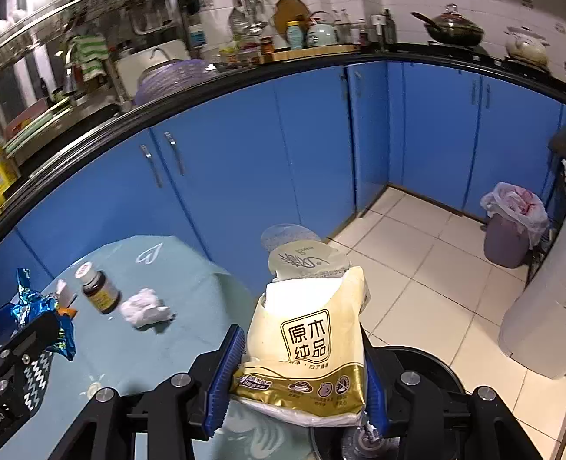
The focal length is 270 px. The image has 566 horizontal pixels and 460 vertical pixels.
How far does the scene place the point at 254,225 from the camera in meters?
0.85

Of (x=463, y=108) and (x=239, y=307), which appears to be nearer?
(x=239, y=307)

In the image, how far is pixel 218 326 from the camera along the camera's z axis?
0.26m

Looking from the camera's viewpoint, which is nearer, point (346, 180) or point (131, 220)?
point (131, 220)

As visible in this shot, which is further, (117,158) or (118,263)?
(117,158)

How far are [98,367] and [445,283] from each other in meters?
1.10

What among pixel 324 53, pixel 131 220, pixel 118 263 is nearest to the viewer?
pixel 118 263

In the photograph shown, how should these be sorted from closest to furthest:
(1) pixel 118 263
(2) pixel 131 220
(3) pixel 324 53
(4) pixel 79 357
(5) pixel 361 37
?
(4) pixel 79 357
(1) pixel 118 263
(2) pixel 131 220
(3) pixel 324 53
(5) pixel 361 37

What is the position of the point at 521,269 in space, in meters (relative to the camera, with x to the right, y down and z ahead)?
(1.078, 0.141, 0.840)

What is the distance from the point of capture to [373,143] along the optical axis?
46.15 inches

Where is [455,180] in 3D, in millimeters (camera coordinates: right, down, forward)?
(839, -271, 1104)

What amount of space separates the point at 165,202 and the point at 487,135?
4.046 feet

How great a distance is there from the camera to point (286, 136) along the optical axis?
0.80m

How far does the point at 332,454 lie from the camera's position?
38.8cm

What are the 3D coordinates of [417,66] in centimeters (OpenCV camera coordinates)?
(58.1, -75.7, 92.1)

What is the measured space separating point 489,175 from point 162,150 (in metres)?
1.27

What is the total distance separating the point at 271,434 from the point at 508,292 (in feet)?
3.56

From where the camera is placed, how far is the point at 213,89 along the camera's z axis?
0.58m

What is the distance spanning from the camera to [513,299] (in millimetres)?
754

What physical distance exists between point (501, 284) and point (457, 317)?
0.31 metres

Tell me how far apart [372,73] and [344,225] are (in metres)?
0.73

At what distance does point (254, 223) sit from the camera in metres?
0.84

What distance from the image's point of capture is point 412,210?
4.229ft
